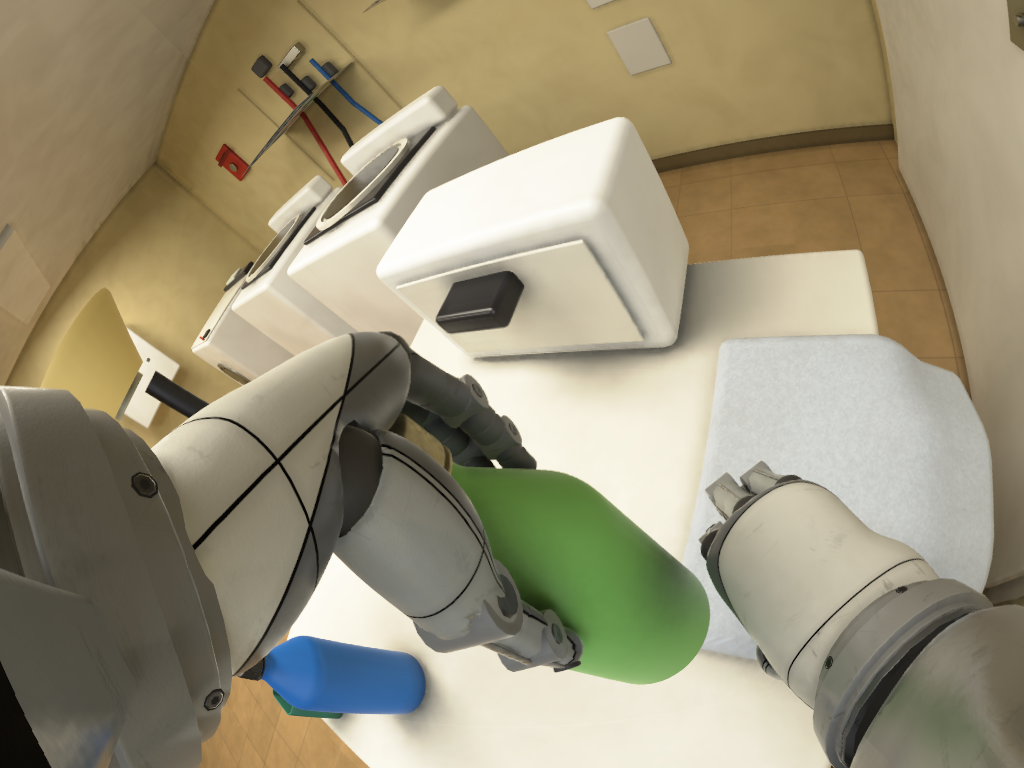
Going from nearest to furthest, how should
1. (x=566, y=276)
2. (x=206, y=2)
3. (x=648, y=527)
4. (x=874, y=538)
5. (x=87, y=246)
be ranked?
(x=874, y=538)
(x=648, y=527)
(x=566, y=276)
(x=206, y=2)
(x=87, y=246)

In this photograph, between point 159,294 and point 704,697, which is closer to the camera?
point 704,697

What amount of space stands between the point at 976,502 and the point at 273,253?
2693 millimetres

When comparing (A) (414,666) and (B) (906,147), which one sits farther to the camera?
(B) (906,147)

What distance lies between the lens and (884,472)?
0.317 m

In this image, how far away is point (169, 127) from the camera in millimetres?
2954

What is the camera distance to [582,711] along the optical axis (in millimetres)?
411

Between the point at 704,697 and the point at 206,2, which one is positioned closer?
the point at 704,697

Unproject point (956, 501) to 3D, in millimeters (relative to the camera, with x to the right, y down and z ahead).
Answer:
(448, 119, 263)

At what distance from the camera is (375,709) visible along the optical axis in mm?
463

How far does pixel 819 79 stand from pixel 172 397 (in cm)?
261.9

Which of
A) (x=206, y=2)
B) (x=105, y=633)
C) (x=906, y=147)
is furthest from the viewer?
(x=206, y=2)

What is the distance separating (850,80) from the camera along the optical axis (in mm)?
1289

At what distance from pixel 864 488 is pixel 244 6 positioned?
371.3cm

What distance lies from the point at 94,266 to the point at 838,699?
5.772 metres

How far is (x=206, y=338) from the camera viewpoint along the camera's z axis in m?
2.917

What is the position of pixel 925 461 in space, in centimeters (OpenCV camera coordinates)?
(41.6, 7.8, 29.2)

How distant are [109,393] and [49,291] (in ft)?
16.392

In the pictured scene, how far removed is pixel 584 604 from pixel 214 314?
4385 mm

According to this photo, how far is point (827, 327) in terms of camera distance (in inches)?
18.92

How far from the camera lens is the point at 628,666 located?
179 mm

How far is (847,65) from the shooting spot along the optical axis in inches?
48.54

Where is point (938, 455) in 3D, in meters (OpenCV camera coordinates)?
(0.436, 0.073, 0.288)
